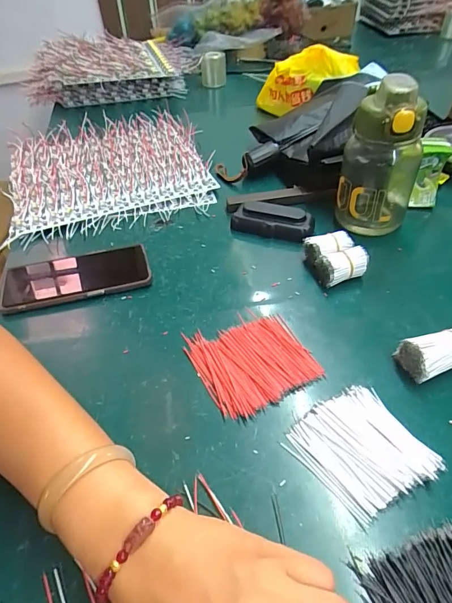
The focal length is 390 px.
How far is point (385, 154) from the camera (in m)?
0.426
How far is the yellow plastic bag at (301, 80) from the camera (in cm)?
71.7
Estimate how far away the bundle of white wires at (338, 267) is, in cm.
43.7
